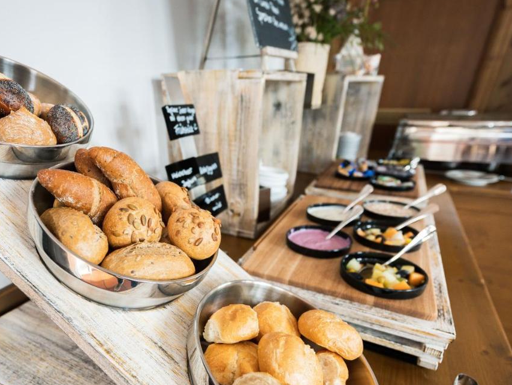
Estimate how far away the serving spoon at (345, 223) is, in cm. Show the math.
Edges: (327, 239), (361, 206)
True span across the view ≈ 16.5 cm
Span in the image = sqrt((361 - 327)^2 + (239 - 206)^2) = 47 px
Focal length ≈ 320 px
Distance = focal length * true span / span in the image = 320 * 16.5 / 47 = 112.3 cm
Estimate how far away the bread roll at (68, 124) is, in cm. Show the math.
Edges: (44, 119), (86, 119)
True span across the view ≈ 7.8 cm
Span in the image = 86 - 44 = 42 px
Distance = focal length * true span / span in the image = 320 * 7.8 / 42 = 59.4 cm
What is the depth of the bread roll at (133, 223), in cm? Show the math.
Edges: (102, 223), (163, 223)
True span across the view ≈ 9.9 cm
Span in the image = 163 - 102 = 61 px
Distance = focal length * true span / span in the image = 320 * 9.9 / 61 = 51.9 cm
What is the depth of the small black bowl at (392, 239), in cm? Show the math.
Edges: (353, 226), (415, 236)
True span across the view ≈ 21.5 cm
Span in the image = sqrt((415 - 353)^2 + (236 - 226)^2) = 63 px
Distance = focal length * true span / span in the image = 320 * 21.5 / 63 = 109.2 cm
